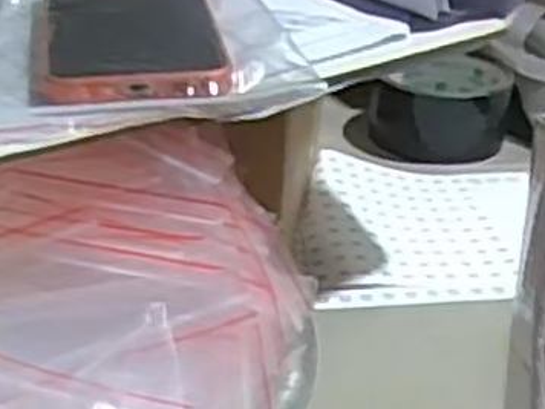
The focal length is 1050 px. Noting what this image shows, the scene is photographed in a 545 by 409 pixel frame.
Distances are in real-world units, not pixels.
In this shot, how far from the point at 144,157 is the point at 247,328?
0.082 m

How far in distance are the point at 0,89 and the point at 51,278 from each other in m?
0.078

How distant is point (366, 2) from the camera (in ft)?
1.720

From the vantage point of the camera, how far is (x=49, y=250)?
403 mm

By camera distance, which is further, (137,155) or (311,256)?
(311,256)

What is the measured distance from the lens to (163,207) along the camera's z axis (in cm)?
41.2

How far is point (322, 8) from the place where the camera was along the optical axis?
20.73 inches

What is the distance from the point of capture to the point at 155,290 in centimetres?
39.7

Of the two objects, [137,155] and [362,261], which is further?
[362,261]

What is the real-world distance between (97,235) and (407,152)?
33.6 centimetres

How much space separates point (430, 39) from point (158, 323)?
0.648 ft

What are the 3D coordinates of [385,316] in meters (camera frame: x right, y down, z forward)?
(0.055, 0.055, 0.519)

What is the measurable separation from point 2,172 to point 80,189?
0.033 metres

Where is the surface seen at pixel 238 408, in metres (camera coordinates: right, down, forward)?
(-0.012, 0.068, 0.349)

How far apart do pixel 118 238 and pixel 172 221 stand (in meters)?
0.022

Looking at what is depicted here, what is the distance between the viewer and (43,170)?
0.416 metres

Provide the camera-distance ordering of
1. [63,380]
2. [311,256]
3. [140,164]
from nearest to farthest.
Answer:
[63,380], [140,164], [311,256]

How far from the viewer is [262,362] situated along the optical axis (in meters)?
0.366

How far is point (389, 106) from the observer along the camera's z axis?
703 mm

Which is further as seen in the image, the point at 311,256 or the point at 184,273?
the point at 311,256

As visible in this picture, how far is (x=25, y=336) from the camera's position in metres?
0.386

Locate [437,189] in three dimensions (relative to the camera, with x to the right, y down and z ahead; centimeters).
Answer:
(10.0, -0.9, 64.7)

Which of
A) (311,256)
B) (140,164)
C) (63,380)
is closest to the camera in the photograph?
(63,380)
